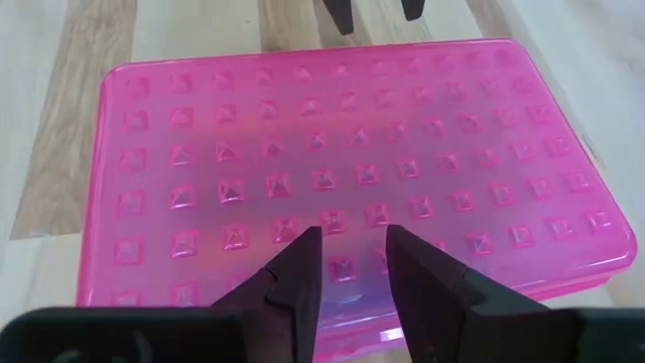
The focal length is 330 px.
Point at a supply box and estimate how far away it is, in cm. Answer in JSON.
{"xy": [343, 171], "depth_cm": 12.9}
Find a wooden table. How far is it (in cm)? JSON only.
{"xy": [60, 121], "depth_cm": 18.9}
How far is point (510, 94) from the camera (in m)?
0.152
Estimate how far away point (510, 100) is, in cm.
15.1
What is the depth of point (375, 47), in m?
0.158
